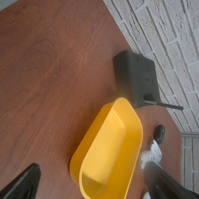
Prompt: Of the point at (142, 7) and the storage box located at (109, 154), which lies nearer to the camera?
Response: The storage box located at (109, 154) is closer.

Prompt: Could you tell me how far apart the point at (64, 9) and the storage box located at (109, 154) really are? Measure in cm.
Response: About 41 cm, straight-line.

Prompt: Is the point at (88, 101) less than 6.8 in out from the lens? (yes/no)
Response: No

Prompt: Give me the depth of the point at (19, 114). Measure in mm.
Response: Approximately 203 mm.

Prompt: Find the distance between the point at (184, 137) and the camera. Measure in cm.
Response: About 90 cm from the camera.

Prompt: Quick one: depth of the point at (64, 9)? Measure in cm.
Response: Estimated at 31 cm.

